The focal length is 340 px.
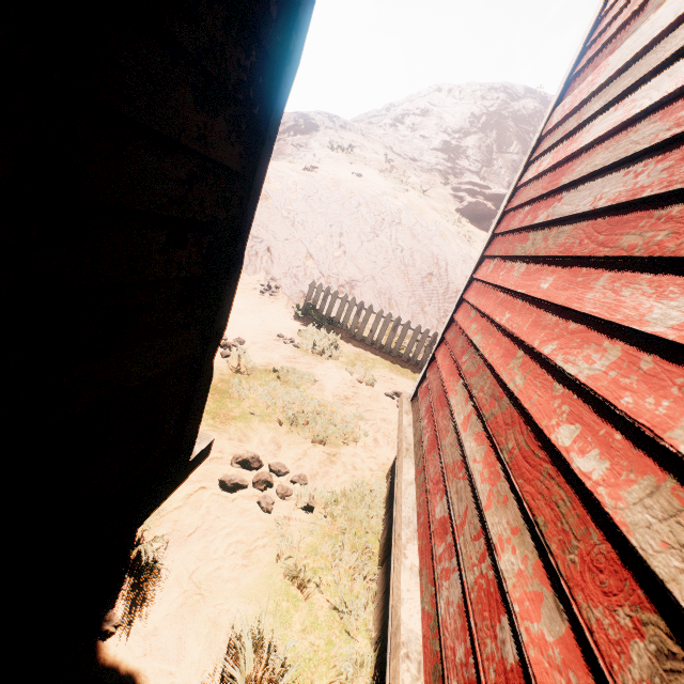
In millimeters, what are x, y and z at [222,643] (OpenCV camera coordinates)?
(-715, 1810, 2051)

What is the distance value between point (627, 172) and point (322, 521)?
310 centimetres

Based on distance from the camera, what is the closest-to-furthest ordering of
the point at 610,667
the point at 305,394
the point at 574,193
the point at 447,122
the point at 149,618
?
1. the point at 610,667
2. the point at 574,193
3. the point at 149,618
4. the point at 305,394
5. the point at 447,122

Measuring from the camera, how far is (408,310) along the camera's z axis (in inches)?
447

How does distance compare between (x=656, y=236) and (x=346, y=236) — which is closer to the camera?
(x=656, y=236)

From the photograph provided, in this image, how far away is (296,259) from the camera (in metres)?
10.9

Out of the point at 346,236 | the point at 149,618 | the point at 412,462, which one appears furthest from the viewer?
the point at 346,236

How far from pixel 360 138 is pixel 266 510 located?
1233 inches

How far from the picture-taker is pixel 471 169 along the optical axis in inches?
1134

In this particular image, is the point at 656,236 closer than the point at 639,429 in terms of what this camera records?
No

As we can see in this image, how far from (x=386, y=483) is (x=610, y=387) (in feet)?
10.6

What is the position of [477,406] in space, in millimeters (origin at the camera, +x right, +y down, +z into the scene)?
(764, 365, 1932)

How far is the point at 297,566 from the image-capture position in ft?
8.45

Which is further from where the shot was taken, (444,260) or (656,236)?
(444,260)

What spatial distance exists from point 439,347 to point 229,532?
99.4 inches

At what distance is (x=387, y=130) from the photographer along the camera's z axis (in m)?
32.6

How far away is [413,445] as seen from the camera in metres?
2.91

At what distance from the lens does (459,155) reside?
29.7 meters

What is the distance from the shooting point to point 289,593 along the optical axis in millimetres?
2439

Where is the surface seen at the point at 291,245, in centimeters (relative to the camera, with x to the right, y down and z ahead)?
(-166, -316, 1118)

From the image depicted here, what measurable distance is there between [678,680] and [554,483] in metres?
0.51

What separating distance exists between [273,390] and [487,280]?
3.37 meters

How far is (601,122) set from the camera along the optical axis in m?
1.85
